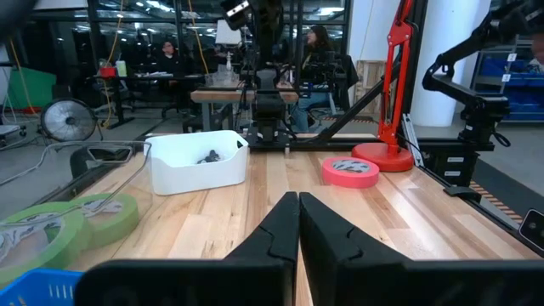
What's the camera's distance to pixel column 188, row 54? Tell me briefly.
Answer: Somewhere near 4.23 m.
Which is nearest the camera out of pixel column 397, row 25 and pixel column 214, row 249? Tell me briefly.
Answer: Closer: pixel column 214, row 249
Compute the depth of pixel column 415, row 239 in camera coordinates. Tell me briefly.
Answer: About 0.40 m.
